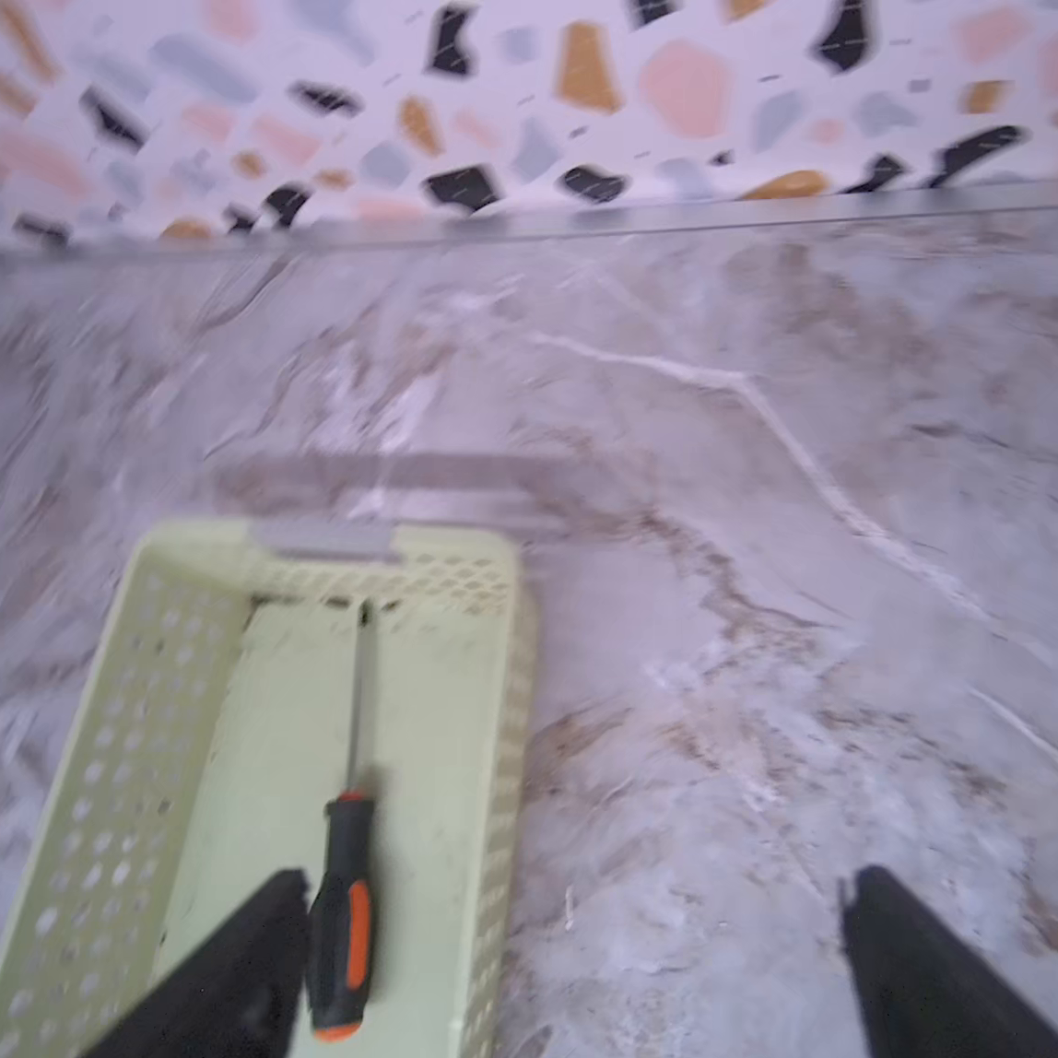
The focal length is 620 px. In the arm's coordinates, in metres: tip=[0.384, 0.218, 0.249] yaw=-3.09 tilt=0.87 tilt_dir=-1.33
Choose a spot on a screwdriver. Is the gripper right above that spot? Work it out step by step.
Screwdriver: pixel (339, 969)
Where the gripper would land: (676, 838)
Offset right in the picture ≈ -0.158 m
Offset up in the picture ≈ -0.052 m
Picture right, in the arm's axes = (cos(yaw), sin(yaw)) = (cos(-3.09), sin(-3.09)) = (-0.999, -0.052)
Picture up, in the arm's axes = (-sin(yaw), cos(yaw)) = (0.052, -0.999)
Move = offset right * picture right + offset up * picture up = -0.158 * (-0.999, -0.052) + (-0.052) * (0.052, -0.999) = (0.155, 0.060) m
New position = tip + move = (0.384, 0.218) + (0.155, 0.060) = (0.539, 0.278) m
Distance to move = sqrt(0.155^2 + 0.060^2) = 0.166 m
Lined up (within 0.02 m)? 0.166 >= 0.02, so no
